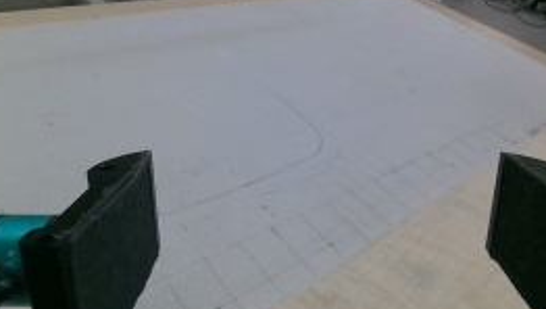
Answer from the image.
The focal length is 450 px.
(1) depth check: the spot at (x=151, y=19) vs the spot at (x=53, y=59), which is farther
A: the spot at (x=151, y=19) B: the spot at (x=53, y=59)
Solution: A: the spot at (x=151, y=19)
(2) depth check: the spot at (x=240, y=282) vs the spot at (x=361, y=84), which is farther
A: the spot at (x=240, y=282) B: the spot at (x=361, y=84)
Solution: B: the spot at (x=361, y=84)
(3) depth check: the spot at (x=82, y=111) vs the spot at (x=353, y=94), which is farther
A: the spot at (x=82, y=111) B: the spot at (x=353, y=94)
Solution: B: the spot at (x=353, y=94)
